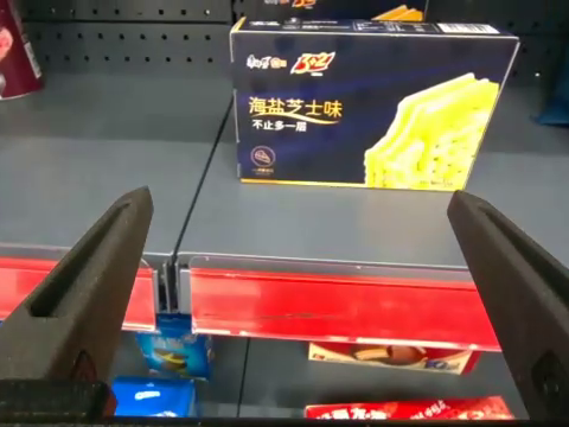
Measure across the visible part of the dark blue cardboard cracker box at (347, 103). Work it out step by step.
Real size ≈ 16.7 cm
Endpoints: (235, 100), (492, 108)
Size in pixels = √((492 − 235)² + (108 − 100)²) = 257 px
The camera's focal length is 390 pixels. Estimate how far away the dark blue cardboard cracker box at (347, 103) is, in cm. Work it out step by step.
Distance = focal length × real size ÷ size in pixels = 390 × 16.7 ÷ 257 = 25.3 cm
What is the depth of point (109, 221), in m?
0.101
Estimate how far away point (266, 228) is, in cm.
25.9
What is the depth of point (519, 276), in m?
0.087
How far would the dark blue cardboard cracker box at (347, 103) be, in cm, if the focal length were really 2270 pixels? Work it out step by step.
Distance = focal length × real size ÷ size in pixels = 2270 × 16.7 ÷ 257 = 147.5 cm
